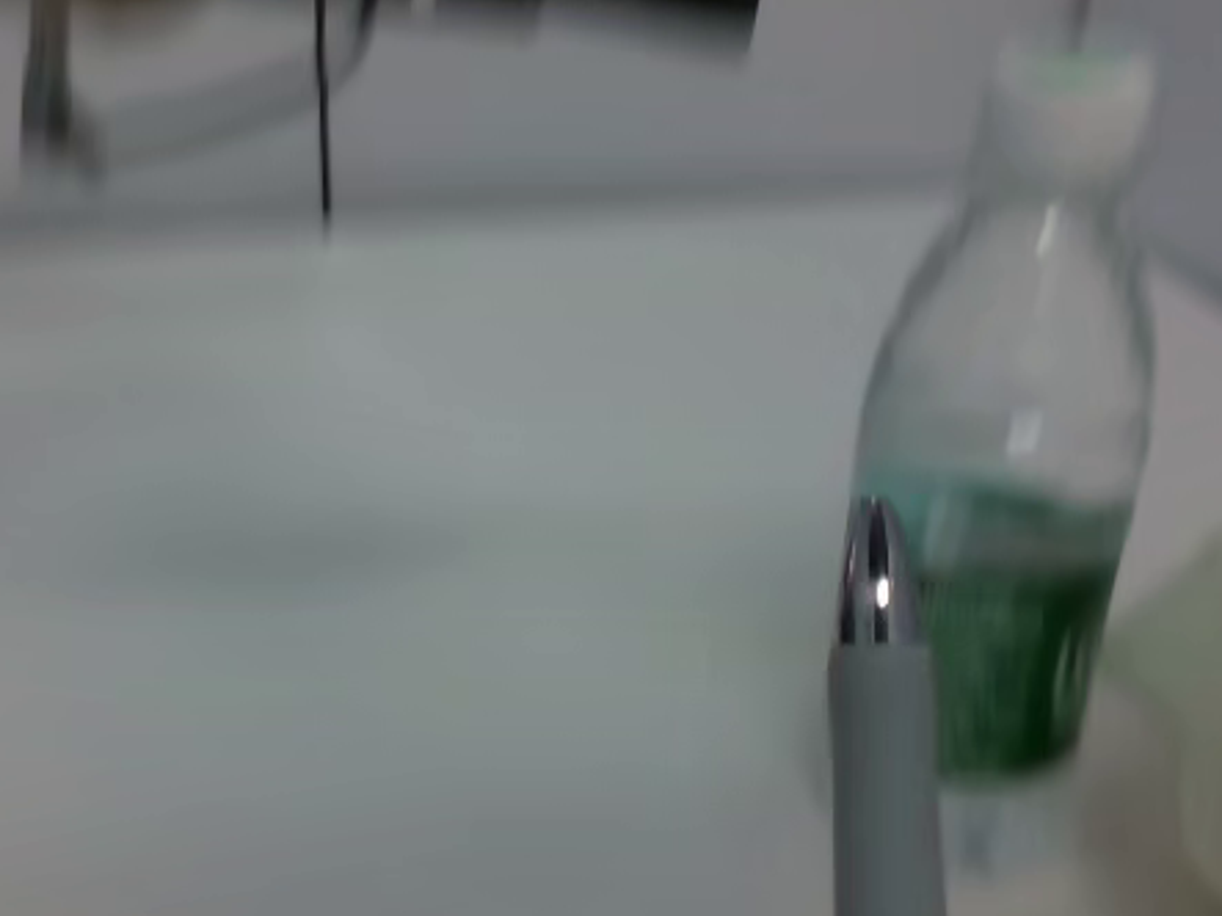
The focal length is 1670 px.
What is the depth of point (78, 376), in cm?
61.4
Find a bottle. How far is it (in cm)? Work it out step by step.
Location: (1005, 420)
Opposite edges: (976, 778), (1036, 50)
Size in the image = sqrt((1036 - 976)**2 + (778 - 50)**2) = 730 px
True size ~ 15.8 cm
Distance = focal length * true size / size in the image = 1670 * 15.8 / 730 = 36.1 cm
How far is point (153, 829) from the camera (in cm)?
40.2
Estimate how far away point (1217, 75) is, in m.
0.70
